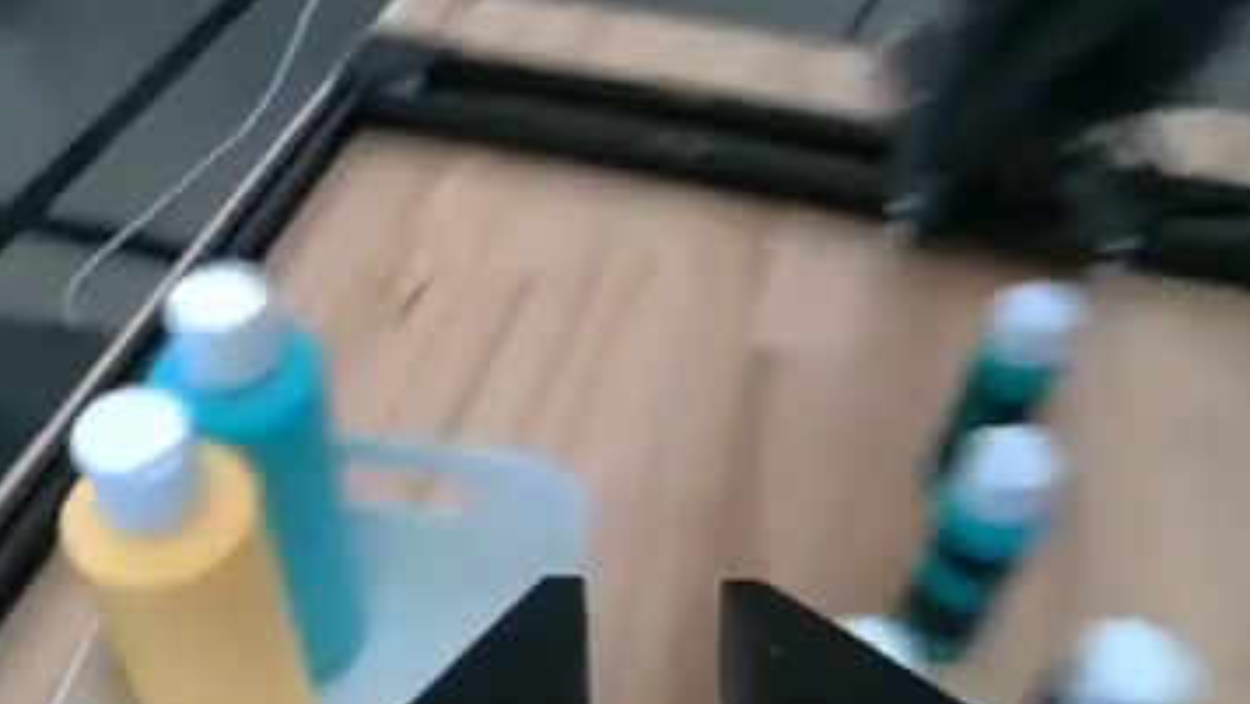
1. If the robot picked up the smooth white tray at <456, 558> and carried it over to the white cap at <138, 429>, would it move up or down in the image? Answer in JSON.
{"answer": "up"}
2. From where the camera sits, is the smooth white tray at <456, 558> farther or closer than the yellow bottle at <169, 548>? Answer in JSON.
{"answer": "farther"}
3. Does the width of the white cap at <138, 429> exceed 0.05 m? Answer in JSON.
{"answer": false}
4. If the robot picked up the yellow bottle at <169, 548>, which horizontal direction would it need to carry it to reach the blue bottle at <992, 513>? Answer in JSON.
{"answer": "right"}
